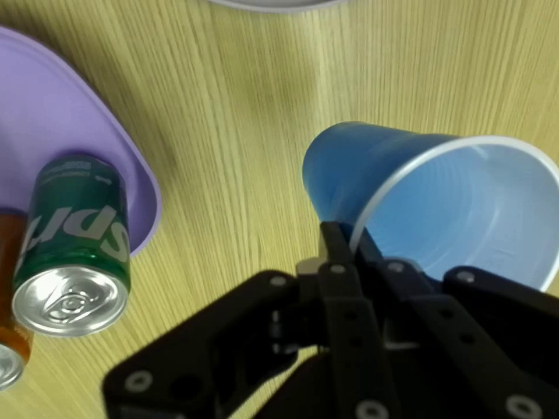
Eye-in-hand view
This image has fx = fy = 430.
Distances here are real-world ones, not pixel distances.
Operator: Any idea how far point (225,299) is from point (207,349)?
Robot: About 2.0cm.
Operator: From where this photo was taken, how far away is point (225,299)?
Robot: About 11.3cm.
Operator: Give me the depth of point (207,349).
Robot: About 9.4cm.
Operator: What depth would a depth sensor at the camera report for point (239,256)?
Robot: About 38.4cm.
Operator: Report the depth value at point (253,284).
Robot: About 12.0cm.
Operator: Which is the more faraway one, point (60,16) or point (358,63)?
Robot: Point (358,63).
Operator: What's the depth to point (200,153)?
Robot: About 31.0cm.
